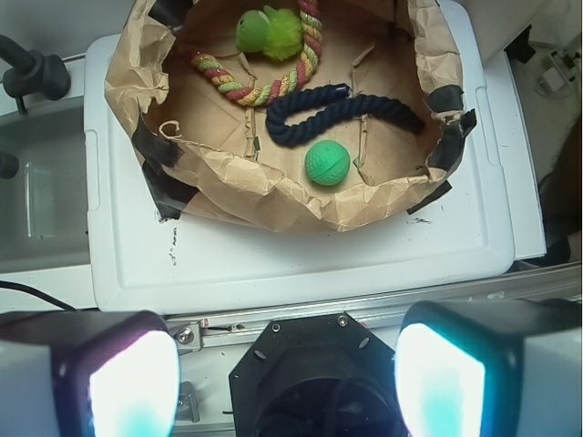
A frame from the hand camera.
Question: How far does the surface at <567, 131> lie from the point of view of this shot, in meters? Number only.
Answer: 0.298

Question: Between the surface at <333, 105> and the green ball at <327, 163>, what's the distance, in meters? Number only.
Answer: 0.068

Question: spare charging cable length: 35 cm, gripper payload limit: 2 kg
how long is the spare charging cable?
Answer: 35 cm

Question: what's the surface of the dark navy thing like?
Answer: twisted, like rope

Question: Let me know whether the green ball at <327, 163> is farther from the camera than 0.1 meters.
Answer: Yes

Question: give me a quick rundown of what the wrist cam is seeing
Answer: A crumpled brown paper container with black tape on its edges sits on a white plastic surface, holding a green ball, a fuzzy yellow-green toy and two pieces of rope. A grey basin with a dark fixture is on the left. Dark gripper parts with bright, glowing faces show at the bottom of the frame.

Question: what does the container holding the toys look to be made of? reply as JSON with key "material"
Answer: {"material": "brown paper"}

